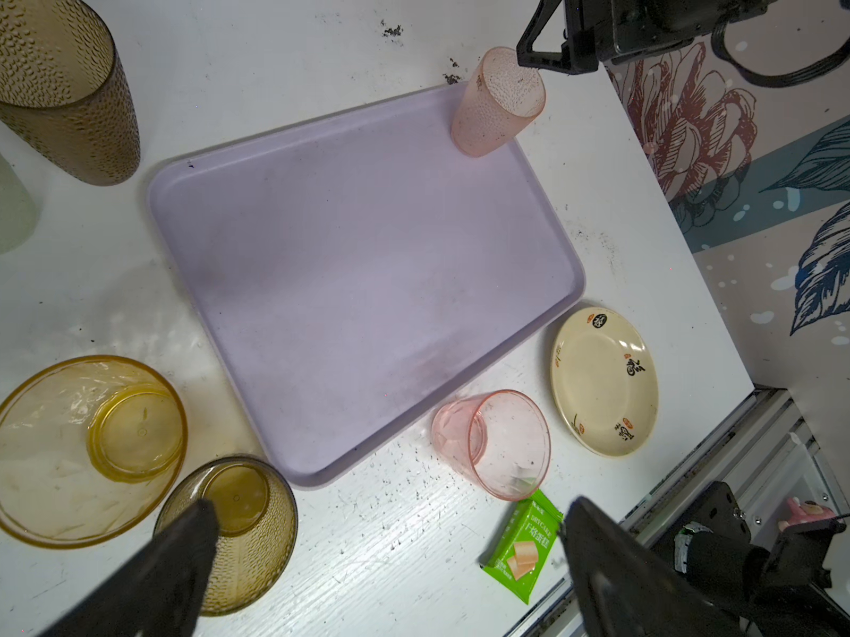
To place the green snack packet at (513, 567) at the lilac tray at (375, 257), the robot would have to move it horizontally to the left in the image.
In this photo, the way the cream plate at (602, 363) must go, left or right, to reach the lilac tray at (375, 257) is left.
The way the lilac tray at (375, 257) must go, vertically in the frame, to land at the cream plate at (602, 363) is down.
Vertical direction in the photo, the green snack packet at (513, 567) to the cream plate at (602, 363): up.
